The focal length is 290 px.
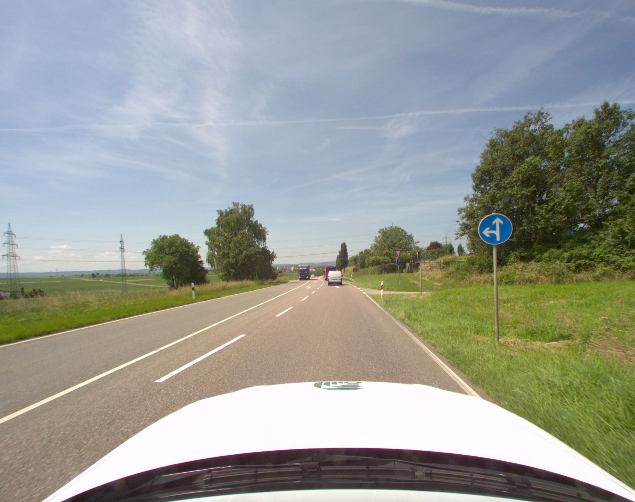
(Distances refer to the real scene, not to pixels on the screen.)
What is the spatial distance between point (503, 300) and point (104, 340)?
40.4 feet

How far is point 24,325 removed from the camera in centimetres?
898

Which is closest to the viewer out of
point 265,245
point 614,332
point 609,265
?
point 614,332

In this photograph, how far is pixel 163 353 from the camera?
586cm

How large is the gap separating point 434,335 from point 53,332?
10.3m

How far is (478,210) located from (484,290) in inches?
494

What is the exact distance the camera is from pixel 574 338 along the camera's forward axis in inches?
211

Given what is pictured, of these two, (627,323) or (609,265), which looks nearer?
(627,323)

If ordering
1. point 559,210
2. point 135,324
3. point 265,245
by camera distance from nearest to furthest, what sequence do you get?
point 135,324, point 559,210, point 265,245

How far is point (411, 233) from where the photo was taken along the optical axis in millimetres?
73760

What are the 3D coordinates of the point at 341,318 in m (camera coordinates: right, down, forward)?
(0.82, 2.30, 9.81)

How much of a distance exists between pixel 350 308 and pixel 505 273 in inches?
465

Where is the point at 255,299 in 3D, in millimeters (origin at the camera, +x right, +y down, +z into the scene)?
(-3912, 3109, 18693)

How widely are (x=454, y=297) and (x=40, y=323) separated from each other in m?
15.3

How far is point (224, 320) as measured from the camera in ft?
32.4

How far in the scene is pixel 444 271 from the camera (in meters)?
30.1

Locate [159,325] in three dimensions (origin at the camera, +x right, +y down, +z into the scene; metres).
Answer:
(-5.09, 2.38, 9.53)

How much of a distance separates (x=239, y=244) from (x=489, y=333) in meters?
41.4

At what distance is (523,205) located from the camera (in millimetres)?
20854

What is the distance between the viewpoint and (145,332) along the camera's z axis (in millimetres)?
8344

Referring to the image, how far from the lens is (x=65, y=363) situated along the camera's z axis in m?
5.43

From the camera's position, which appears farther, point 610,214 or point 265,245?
point 265,245

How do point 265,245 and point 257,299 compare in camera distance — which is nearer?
point 257,299
